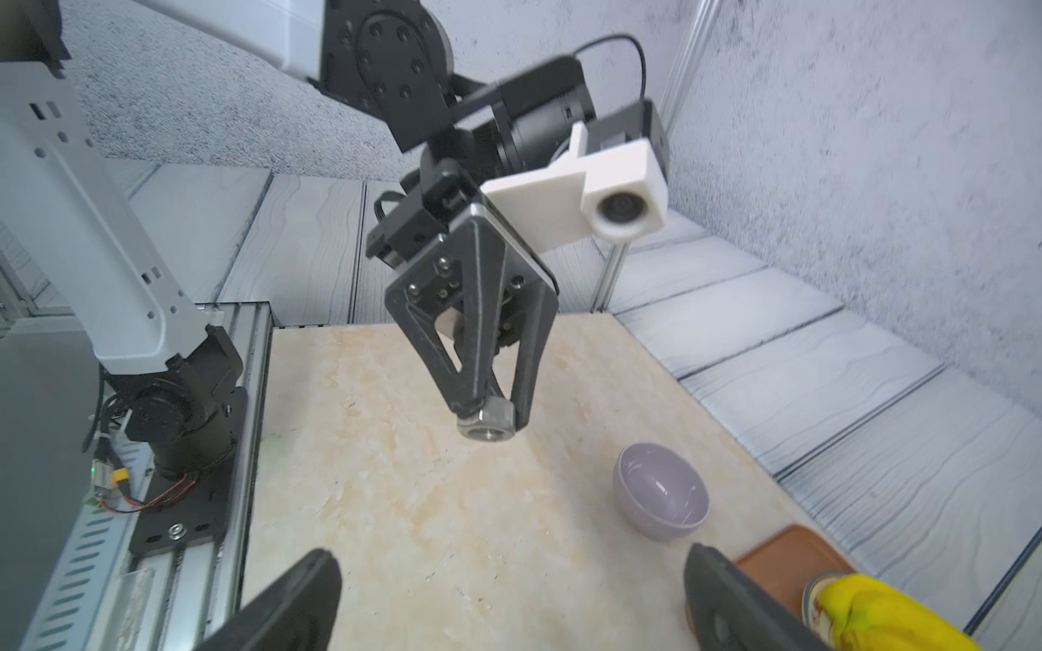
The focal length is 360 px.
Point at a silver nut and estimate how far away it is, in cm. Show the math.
Pixel: (486, 426)
Edges: (458, 418), (514, 418)
Size in pixels = 514 - 458 = 56 px
Actual size: about 2.4 cm
Distance from the camera = focal length * actual size / size in pixels = 360 * 2.4 / 56 = 15.4 cm
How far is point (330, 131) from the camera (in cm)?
53.3
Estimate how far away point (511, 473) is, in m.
0.473
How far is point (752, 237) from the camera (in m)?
0.645
